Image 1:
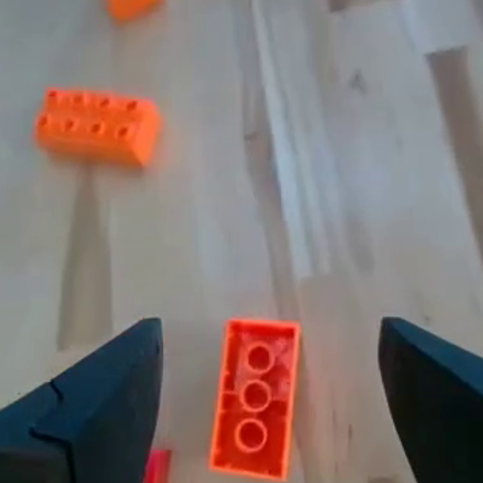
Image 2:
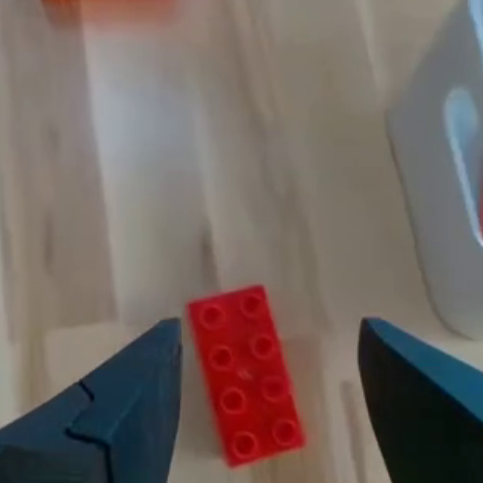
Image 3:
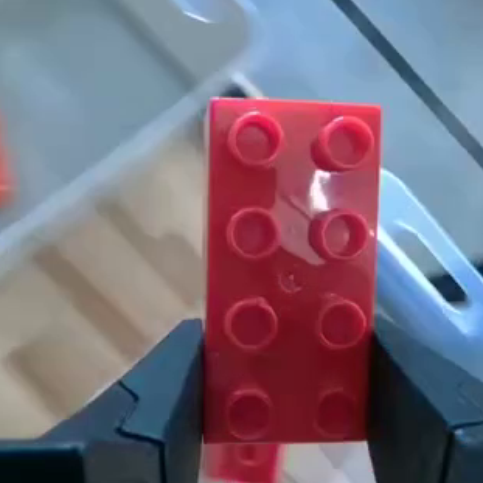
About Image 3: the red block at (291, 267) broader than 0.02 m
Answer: yes
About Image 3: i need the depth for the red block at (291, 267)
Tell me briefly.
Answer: About 0.090 m from the camera.
